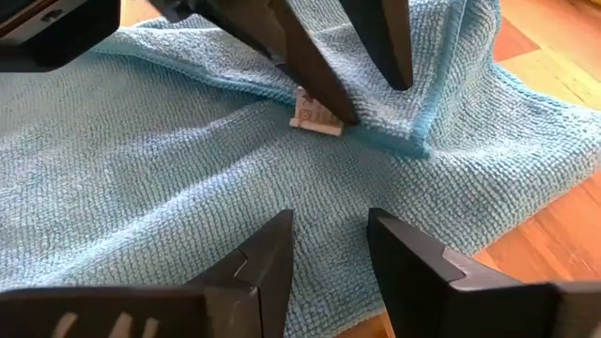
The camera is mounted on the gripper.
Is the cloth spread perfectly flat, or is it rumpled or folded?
It is rumpled, with part of it folded over.
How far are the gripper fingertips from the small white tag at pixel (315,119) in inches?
1.8 inches
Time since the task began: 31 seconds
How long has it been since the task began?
It has been 31 seconds since the task began.
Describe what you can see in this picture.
A light blue cloth lies on an orange-brown wooden surface, with a small pale tag at its edge. Dark gripper fingers reach in from the top, near the tag. Two more dark gripper fingers stick up from the bottom of the picture.
